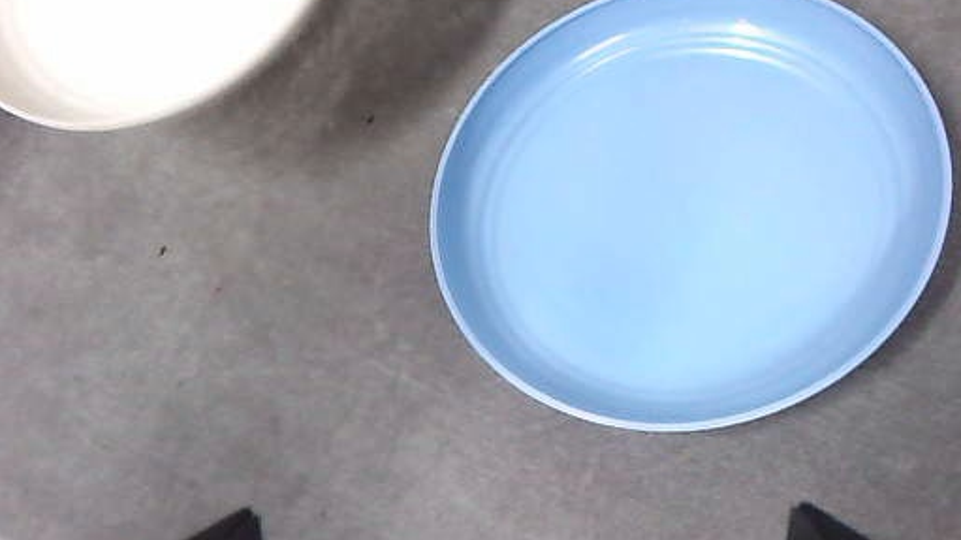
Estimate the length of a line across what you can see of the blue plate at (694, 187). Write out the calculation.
True span ≈ 19.8 cm
Edges: (433, 204), (948, 204)
Span in the image = 948 - 433 = 515 px
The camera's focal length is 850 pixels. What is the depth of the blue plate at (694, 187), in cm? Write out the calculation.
Depth = focal length * true span / span in the image = 850 * 19.8 / 515 = 32.7 cm
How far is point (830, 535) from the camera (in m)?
0.109
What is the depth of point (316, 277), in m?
0.390
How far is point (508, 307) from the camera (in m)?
0.352
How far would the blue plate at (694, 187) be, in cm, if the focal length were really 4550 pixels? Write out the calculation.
Depth = focal length * true span / span in the image = 4550 * 19.8 / 515 = 174.9 cm
